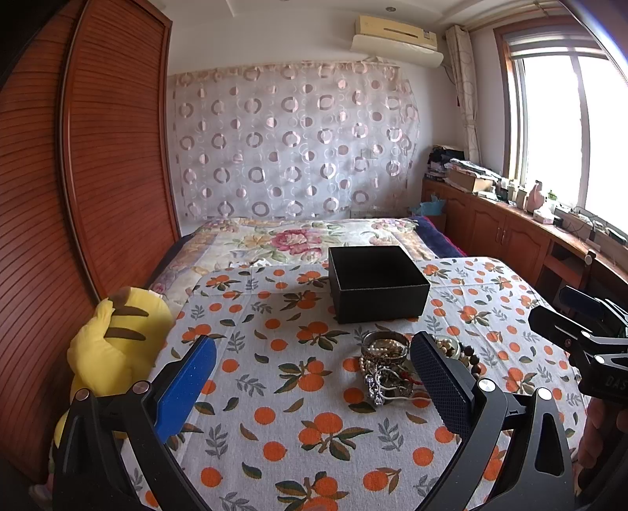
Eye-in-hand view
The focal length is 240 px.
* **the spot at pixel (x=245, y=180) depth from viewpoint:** 200.2cm
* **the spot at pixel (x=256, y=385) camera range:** 23.7cm
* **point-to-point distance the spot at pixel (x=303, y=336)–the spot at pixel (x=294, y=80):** 215.2cm
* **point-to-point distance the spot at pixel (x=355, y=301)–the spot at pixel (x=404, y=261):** 13.2cm
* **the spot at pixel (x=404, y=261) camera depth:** 37.8cm
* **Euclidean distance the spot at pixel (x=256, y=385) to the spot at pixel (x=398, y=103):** 238.8cm
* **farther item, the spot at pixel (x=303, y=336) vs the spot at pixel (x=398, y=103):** the spot at pixel (x=398, y=103)
